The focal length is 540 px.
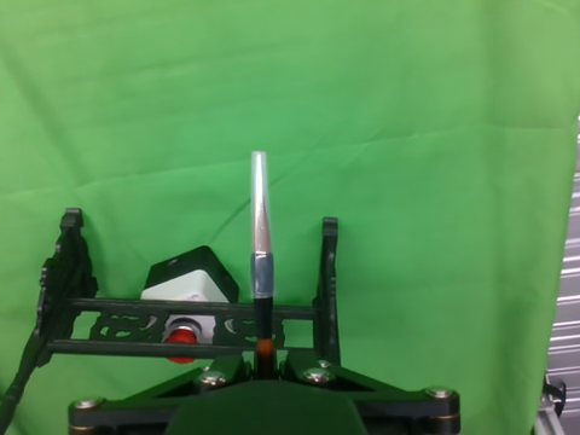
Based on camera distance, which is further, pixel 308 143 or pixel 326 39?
pixel 308 143

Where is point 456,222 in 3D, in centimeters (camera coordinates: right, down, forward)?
(15.7, 0.5, 52.2)

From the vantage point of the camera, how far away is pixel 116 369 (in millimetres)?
648

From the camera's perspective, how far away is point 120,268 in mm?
556

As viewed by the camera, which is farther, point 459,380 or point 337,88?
point 459,380

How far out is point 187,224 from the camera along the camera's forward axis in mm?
523

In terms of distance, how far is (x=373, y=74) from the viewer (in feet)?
1.424

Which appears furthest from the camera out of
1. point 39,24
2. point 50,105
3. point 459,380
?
point 459,380

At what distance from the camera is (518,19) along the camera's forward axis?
0.408 meters

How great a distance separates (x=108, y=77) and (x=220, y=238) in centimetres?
18.3

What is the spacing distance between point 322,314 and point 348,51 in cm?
22.2

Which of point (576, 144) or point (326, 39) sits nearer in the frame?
point (326, 39)

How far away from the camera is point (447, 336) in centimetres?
61.6

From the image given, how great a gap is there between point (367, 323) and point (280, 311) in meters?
0.153

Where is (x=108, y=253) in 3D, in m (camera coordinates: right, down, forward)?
(-0.182, 0.036, 0.544)

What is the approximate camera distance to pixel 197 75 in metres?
0.434

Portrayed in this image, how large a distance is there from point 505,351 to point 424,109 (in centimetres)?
31.4

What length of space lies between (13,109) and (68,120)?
0.145 feet

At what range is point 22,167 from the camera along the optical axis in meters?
0.483

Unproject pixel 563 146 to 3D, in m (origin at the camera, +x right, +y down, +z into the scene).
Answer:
(0.226, -0.059, 0.461)

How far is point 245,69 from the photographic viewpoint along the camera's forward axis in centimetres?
43.1

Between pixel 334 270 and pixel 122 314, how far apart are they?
19.4 cm

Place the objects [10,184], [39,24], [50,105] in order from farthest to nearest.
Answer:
[10,184] → [50,105] → [39,24]
